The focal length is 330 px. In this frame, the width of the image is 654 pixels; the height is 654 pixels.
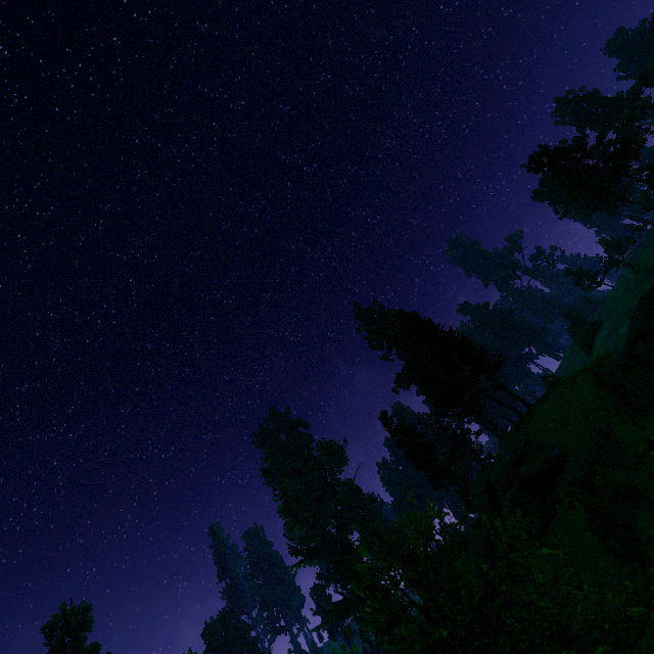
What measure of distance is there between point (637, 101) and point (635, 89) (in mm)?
5028

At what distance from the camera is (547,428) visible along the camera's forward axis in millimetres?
23297

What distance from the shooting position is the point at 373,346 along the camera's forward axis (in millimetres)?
63406

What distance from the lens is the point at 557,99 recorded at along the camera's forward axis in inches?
3036

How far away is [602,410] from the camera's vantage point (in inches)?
799

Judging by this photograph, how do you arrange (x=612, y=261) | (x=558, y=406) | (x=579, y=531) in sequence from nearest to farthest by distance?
(x=579, y=531) → (x=558, y=406) → (x=612, y=261)

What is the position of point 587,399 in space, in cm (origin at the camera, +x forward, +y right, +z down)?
(2158, 1716, 475)

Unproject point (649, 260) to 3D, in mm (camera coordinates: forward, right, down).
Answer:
(56812, 56014, -11629)

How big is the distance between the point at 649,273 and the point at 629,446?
5335cm

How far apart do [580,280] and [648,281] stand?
830 inches

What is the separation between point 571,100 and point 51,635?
159329 millimetres

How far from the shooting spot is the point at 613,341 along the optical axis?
51906 mm

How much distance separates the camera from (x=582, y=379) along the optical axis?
75.6ft

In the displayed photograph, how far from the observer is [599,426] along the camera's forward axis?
1992cm

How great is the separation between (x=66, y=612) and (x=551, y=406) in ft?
330

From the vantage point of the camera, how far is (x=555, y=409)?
23469 millimetres

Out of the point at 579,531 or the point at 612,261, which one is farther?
the point at 612,261

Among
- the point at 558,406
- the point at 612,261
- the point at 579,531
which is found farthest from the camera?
the point at 612,261

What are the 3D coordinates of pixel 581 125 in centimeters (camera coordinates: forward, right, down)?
(7425, 5789, -4583)

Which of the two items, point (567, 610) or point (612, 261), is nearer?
point (567, 610)

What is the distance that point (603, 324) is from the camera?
5978cm

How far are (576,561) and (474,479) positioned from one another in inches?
467
